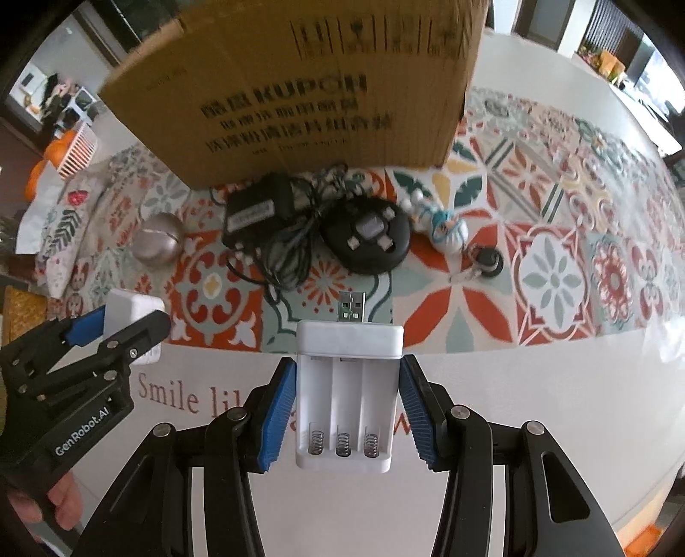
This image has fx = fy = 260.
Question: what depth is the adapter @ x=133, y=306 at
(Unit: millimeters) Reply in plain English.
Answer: The camera depth at the adapter @ x=133, y=306 is 114mm.

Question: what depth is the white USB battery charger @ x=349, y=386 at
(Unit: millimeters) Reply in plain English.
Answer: The camera depth at the white USB battery charger @ x=349, y=386 is 110mm.

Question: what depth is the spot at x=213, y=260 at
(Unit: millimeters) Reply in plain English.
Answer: The camera depth at the spot at x=213, y=260 is 196mm.

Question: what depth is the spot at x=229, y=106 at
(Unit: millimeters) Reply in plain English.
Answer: The camera depth at the spot at x=229, y=106 is 119mm.

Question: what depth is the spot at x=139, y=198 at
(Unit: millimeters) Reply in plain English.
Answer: The camera depth at the spot at x=139, y=198 is 230mm.

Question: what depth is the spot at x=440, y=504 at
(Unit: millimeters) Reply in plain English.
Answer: The camera depth at the spot at x=440, y=504 is 140mm.

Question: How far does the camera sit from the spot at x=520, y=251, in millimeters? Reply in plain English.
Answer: Measured from the camera, the spot at x=520, y=251 is 170mm away.

